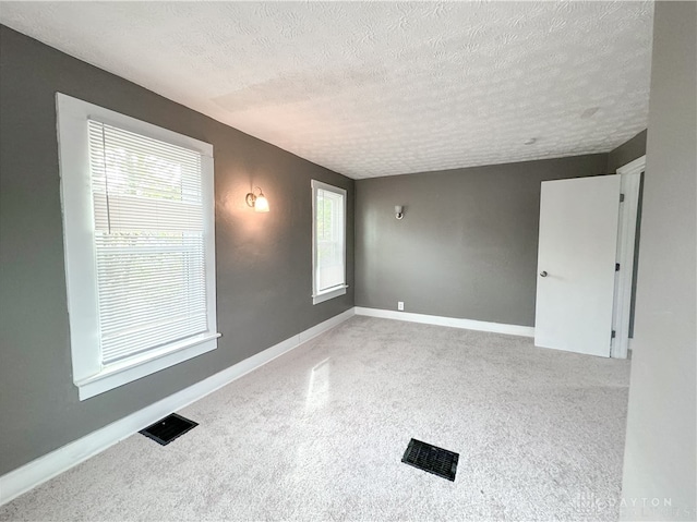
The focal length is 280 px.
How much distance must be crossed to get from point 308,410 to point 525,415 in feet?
5.49

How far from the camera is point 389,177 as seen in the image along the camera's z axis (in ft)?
15.2

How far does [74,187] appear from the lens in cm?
165

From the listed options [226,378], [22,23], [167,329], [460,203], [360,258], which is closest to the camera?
[22,23]

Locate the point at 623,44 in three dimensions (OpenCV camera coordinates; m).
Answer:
(1.43, -1.13, 1.48)

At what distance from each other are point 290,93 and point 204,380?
244 cm

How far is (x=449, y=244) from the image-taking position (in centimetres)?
430

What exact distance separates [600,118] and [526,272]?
6.70ft

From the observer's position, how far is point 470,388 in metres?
2.58

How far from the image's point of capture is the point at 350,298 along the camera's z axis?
4.92 metres

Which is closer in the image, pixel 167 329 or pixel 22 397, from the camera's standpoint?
pixel 22 397

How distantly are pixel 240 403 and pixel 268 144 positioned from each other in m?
2.54

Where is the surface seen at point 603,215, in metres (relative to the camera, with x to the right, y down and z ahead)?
(2.89, -0.52, 3.22)

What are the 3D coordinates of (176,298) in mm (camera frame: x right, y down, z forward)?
(-1349, 290, 2209)

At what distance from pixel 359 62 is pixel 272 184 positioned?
68.6 inches

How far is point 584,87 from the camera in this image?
6.31 feet

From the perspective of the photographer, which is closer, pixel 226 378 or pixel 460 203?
pixel 226 378

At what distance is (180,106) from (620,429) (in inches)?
158

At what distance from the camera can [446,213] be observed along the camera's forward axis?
14.1 feet

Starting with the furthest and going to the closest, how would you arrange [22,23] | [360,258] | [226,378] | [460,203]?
[360,258], [460,203], [226,378], [22,23]

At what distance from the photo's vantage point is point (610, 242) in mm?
3210

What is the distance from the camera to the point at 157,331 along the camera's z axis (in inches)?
82.5
